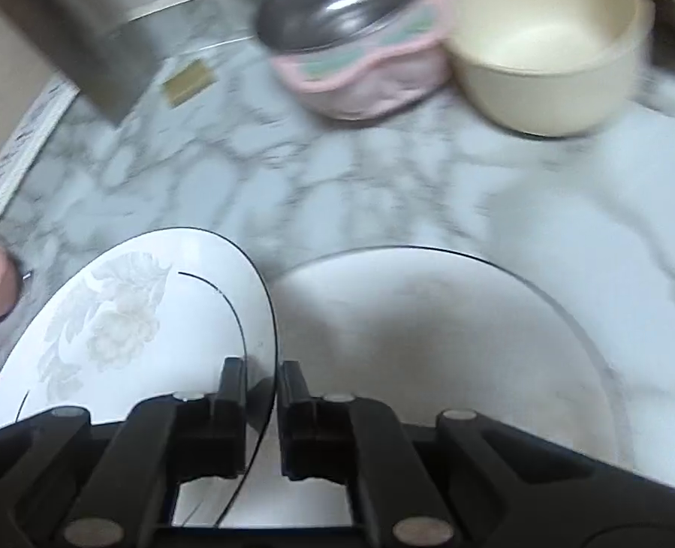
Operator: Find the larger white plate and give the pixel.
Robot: x=438, y=332
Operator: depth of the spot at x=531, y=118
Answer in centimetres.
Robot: 26.9 cm
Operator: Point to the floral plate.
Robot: x=131, y=332
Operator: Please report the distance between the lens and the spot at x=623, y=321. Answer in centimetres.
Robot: 22.2 cm
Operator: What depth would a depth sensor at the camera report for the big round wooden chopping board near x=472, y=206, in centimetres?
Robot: no big round wooden chopping board in this image
